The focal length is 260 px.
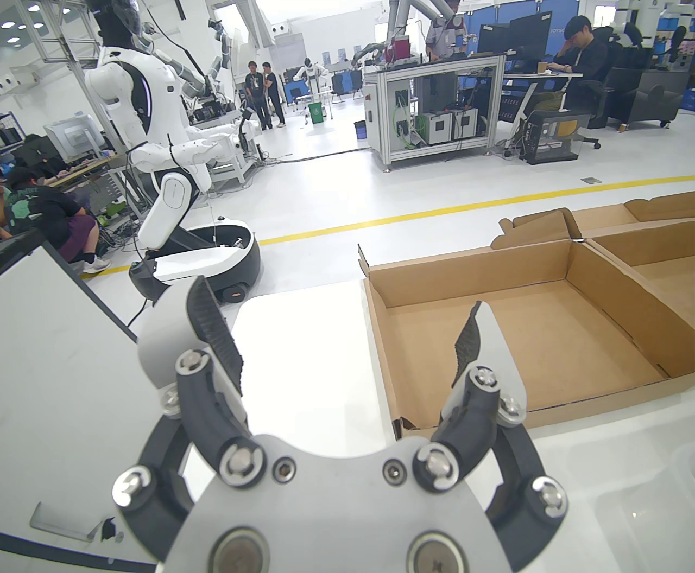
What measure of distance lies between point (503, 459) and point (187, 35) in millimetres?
6364

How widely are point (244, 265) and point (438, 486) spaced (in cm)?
159.8

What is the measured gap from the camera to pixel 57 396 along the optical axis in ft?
1.235

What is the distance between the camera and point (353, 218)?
7.232 feet

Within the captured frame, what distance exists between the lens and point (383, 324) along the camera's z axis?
0.340m

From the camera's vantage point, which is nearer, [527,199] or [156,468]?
[156,468]

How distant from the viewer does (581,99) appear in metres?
2.368

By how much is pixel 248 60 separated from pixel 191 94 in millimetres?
2835

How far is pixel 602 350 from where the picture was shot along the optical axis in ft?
0.962

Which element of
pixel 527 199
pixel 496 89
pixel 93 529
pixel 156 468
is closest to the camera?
pixel 156 468

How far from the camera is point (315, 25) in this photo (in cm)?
458.4

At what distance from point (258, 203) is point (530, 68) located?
2.971 m

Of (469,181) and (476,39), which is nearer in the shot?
(469,181)

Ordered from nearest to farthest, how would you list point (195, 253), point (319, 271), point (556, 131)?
point (195, 253), point (319, 271), point (556, 131)

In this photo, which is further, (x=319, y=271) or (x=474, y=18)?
(x=474, y=18)

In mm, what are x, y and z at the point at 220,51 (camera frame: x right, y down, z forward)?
(-1735, -3474, 3552)

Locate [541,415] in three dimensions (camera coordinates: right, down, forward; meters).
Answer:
(0.180, 0.111, 0.220)

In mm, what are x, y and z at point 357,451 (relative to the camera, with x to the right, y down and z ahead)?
(19, 175, 276)

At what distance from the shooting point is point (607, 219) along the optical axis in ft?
1.807

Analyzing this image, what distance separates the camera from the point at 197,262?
1392 mm

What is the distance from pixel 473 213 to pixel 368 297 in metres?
1.964

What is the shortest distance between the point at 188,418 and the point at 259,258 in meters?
1.726

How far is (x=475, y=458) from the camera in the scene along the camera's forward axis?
64mm
